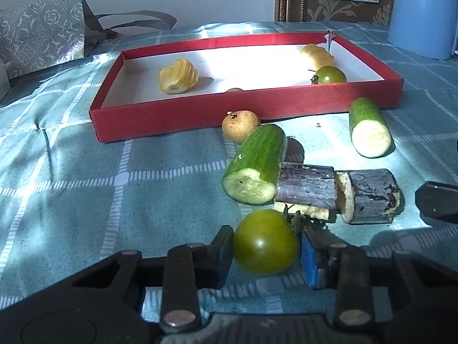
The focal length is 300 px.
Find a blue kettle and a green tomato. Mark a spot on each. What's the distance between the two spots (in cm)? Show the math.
Blue kettle: pixel (429, 1), depth: about 45.8 cm
Green tomato: pixel (330, 74), depth: about 29.8 cm
Offset across the image: about 33.1 cm
Depth offset = 45.8 - 29.8 = 16.0 cm
Straight-line distance = sqrt(offset across the image^2 + depth offset^2) = sqrt(33.1^2 + 16.0^2) = 36.8 cm
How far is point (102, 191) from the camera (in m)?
0.195
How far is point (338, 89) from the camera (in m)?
0.267
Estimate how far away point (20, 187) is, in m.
0.189
